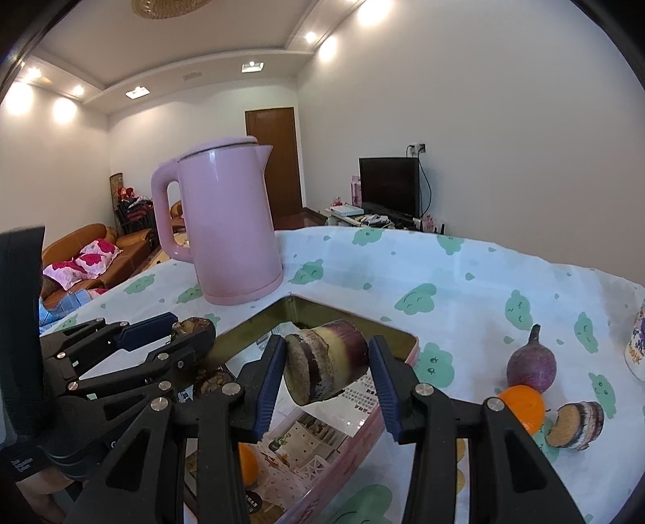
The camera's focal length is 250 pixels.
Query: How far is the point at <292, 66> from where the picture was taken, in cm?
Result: Roughly 293cm from the viewpoint.
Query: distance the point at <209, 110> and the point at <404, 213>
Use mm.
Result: Close to 3768mm.
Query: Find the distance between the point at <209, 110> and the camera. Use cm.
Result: Around 314cm.
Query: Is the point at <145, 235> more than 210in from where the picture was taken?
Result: No.
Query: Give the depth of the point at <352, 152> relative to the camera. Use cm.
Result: I'd say 243cm.
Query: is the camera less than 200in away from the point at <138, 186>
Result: Yes.
